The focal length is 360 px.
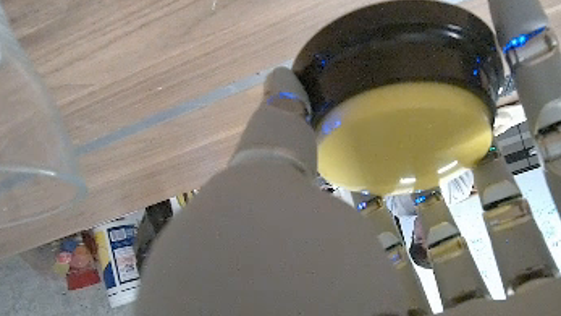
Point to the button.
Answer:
(401, 93)

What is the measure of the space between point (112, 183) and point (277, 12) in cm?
37.0

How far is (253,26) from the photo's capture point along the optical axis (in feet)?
0.96

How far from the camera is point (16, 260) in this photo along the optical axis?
3.608 feet

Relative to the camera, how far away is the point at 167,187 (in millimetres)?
630

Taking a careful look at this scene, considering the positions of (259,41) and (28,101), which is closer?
(28,101)

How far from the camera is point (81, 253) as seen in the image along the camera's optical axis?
3.595 ft

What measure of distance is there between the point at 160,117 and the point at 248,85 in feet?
0.30

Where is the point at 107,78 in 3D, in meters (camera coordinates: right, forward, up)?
(-0.123, 0.323, 0.051)

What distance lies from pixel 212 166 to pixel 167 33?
31.8 cm

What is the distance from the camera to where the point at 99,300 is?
4.106 ft

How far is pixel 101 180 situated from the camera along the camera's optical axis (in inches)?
20.90

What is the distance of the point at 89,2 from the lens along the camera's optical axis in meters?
0.25

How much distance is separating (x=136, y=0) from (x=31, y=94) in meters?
0.09

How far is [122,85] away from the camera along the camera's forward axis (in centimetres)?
33.5

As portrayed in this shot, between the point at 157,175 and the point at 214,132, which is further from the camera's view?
the point at 157,175

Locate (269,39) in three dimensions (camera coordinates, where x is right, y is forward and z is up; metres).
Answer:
(-0.005, 0.313, 0.085)

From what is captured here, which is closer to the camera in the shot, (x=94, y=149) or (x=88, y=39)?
(x=88, y=39)
